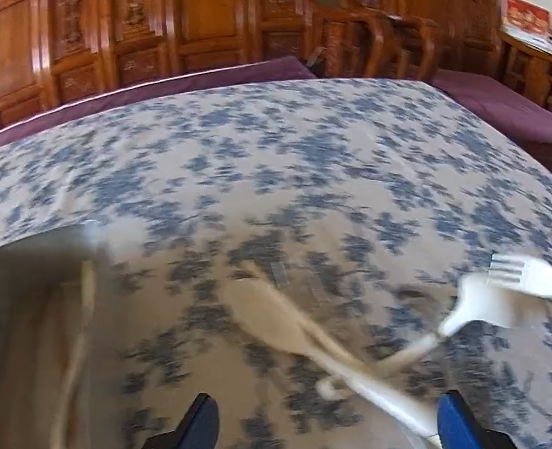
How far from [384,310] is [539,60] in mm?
1402

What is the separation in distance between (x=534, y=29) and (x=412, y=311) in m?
1.766

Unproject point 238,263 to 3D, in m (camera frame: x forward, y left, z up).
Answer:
(0.284, 0.029, -0.030)

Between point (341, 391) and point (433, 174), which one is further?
point (433, 174)

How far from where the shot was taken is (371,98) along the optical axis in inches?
23.44

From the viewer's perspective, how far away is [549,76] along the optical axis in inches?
40.61

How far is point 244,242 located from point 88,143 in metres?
0.350

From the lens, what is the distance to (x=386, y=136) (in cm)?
47.0

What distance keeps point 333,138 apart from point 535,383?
0.360 metres

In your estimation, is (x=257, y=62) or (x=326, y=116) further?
(x=257, y=62)

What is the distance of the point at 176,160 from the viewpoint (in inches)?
16.71

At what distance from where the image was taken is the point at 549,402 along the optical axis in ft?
0.574

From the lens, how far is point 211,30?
1139mm

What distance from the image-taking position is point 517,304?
242mm

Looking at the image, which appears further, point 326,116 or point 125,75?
point 125,75

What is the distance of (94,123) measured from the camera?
56.3cm

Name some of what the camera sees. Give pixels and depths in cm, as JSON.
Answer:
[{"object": "white fork", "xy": [518, 287], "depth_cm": 19.1}]

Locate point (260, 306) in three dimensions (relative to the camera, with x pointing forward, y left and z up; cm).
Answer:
(24.6, 1.1, -5.4)
